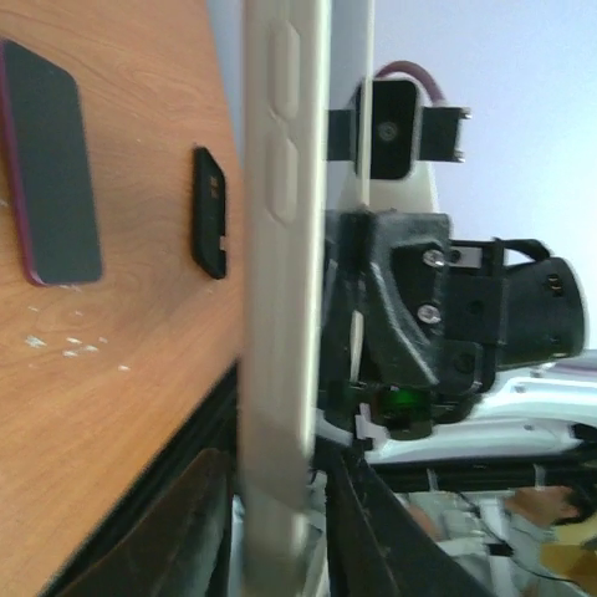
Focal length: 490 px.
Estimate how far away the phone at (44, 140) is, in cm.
30.3
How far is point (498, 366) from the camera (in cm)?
19.1
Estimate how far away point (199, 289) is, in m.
0.532
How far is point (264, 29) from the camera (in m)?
0.068
